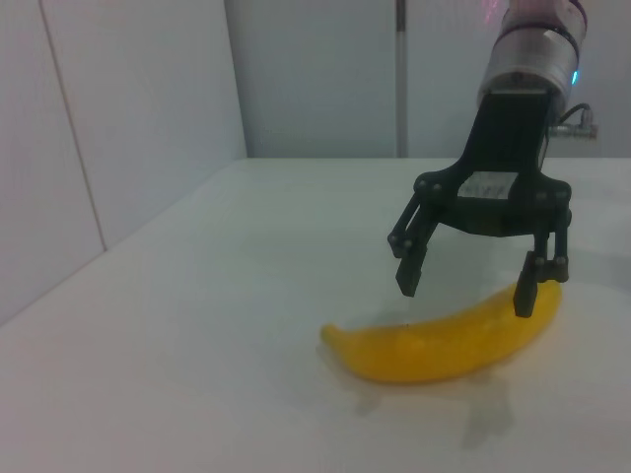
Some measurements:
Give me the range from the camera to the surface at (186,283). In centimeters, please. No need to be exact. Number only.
55

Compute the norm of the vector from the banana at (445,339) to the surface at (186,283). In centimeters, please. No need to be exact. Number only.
26

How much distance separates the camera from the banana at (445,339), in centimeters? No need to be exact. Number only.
39

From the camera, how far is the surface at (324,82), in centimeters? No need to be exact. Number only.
87

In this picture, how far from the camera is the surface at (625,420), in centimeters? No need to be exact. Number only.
34

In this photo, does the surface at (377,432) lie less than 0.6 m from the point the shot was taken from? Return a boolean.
True

